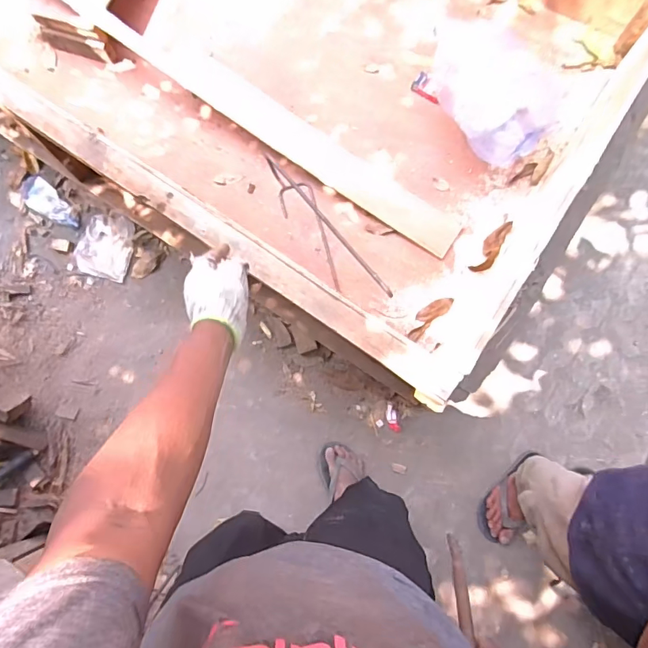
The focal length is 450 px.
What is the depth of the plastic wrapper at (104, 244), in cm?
144.3
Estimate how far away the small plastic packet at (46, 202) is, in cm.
148.3
